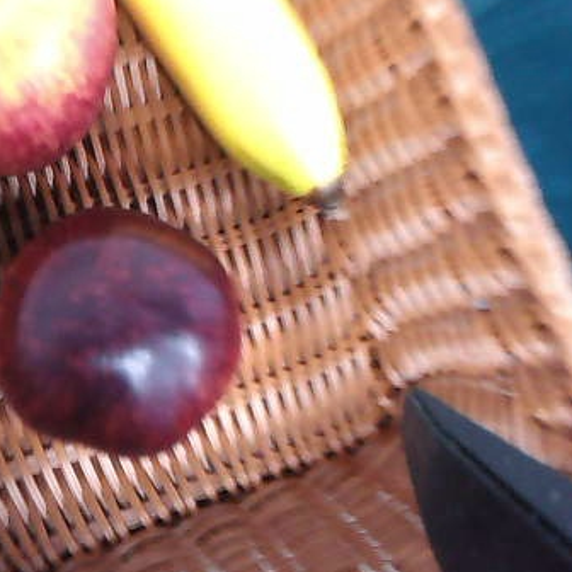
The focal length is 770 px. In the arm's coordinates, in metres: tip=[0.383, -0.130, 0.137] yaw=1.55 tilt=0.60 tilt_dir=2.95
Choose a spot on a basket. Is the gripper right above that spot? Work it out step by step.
Basket: pixel (467, 264)
Spot straight below the gripper: (152, 416)
Error right in the image ≈ 0.084 m
Error up in the image ≈ 0.039 m
Image right, in the arm's axes = (cos(yaw), sin(yaw)) = (cos(1.55), sin(1.55)) = (0.021, 1.000)
Image up, in the arm's axes = (-sin(yaw), cos(yaw)) = (-1.000, 0.021)
Move = error right × image right + error up × image up = 0.084 × (0.021, 1.000) + 0.039 × (-1.000, 0.021) = (-0.037, 0.085) m
Goal = tip + move = (0.383, -0.130) + (-0.037, 0.085) = (0.346, -0.045) m
Distance to move = √((-0.037)² + 0.085²) = 0.093 m
Lined up (within 0.02 m)? 0.093 ≥ 0.02, so no
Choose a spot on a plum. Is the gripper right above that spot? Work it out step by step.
Plum: pixel (118, 329)
Spot straight below the gripper: (152, 416)
Error right in the image ≈ -0.008 m
Error up in the image ≈ 0.019 m
Image right, in the arm's axes = (cos(yaw), sin(yaw)) = (cos(1.55), sin(1.55)) = (0.021, 1.000)
Image up, in the arm's axes = (-sin(yaw), cos(yaw)) = (-1.000, 0.021)
Move = error right × image right + error up × image up = -0.008 × (0.021, 1.000) + 0.019 × (-1.000, 0.021) = (-0.019, -0.008) m
Goal = tip + move = (0.383, -0.130) + (-0.019, -0.008) = (0.364, -0.138) m
Distance to move = √((-0.019)² + (-0.008)²) = 0.021 m
Lined up (within 0.02 m)? 0.021 ≥ 0.02, so no
